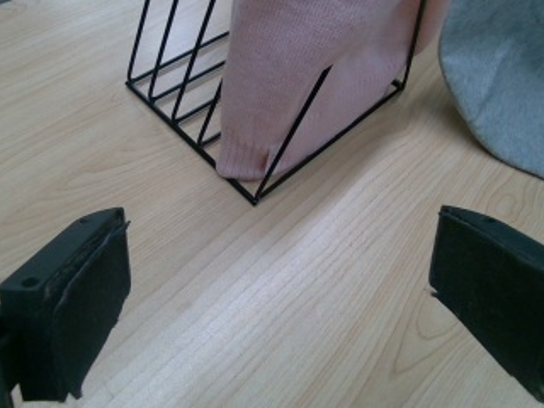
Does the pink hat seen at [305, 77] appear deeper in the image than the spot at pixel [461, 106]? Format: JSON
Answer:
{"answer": false}
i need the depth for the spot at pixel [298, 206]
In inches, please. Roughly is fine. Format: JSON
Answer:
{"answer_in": 10}
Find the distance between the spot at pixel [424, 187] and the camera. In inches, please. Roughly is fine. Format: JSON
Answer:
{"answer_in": 11}
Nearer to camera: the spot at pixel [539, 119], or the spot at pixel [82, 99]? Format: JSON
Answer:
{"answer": "spot at pixel [82, 99]"}
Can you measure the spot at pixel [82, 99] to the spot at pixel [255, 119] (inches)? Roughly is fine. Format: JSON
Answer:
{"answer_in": 7}
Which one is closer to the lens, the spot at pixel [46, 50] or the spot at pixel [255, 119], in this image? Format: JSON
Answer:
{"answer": "spot at pixel [255, 119]"}
